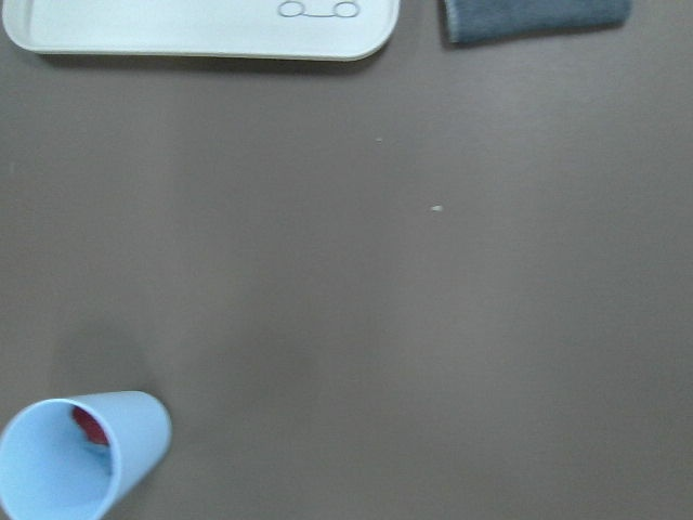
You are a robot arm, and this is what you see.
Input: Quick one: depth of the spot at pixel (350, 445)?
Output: About 0.341 m.
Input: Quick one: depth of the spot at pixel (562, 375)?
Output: About 0.328 m.
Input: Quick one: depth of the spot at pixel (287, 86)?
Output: About 0.363 m.
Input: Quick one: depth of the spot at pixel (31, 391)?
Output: About 0.371 m.
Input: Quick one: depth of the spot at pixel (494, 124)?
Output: About 0.344 m.
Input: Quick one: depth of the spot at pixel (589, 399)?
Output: About 0.325 m.
